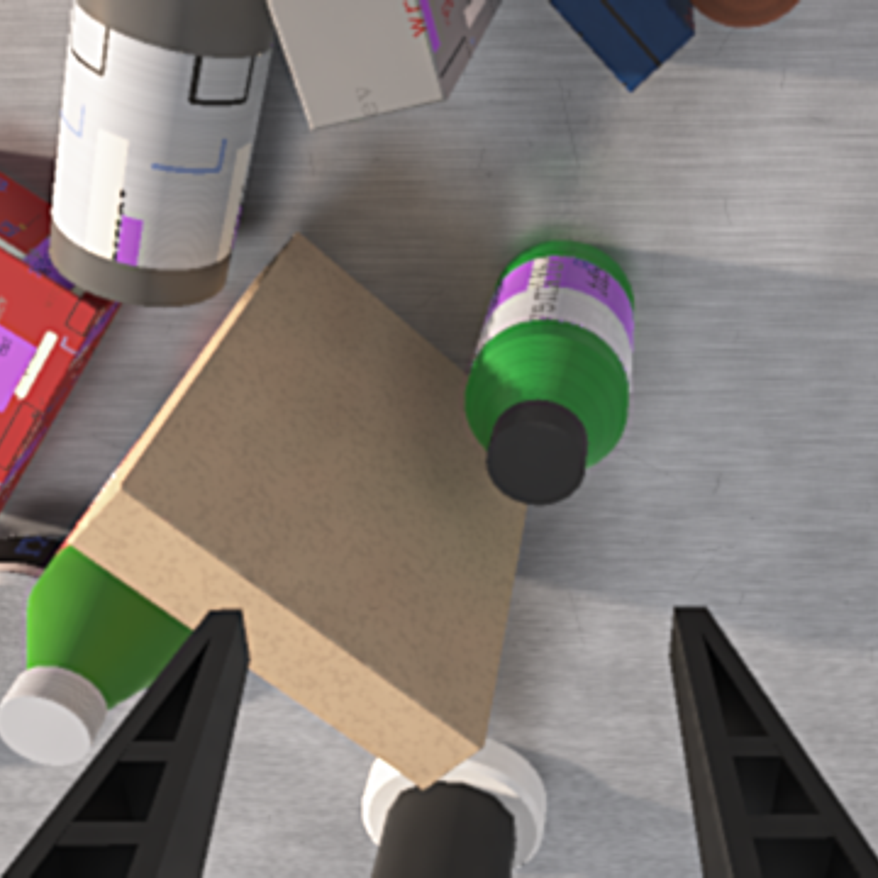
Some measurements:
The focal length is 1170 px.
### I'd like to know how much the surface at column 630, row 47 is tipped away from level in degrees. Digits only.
0

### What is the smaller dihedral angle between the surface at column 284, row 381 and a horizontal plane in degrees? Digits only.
90

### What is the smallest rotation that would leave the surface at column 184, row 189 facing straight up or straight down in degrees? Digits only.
37

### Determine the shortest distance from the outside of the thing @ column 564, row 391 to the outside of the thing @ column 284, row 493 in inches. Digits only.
0.9

